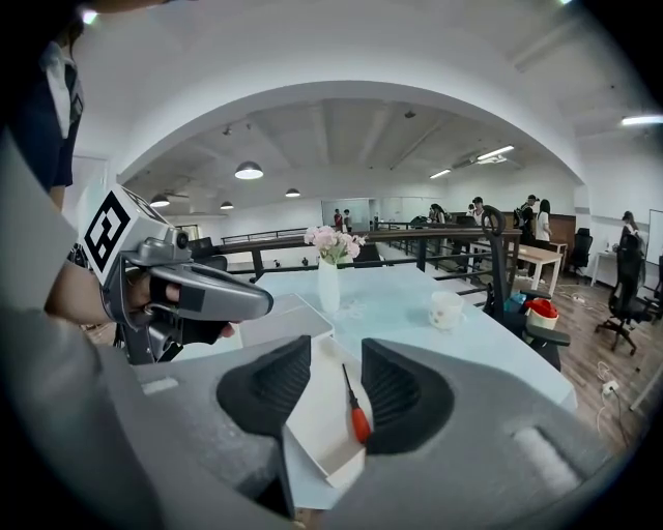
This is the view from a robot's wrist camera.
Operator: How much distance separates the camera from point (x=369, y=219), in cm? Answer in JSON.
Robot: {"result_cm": 563.8}
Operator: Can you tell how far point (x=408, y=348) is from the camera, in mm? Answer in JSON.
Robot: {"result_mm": 83}
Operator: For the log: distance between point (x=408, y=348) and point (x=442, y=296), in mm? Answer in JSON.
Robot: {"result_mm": 473}
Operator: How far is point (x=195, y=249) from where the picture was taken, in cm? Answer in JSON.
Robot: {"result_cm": 97.4}
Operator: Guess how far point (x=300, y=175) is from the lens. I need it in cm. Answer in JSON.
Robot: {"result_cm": 497.0}
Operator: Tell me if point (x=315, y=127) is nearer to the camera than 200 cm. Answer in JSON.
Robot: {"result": false}
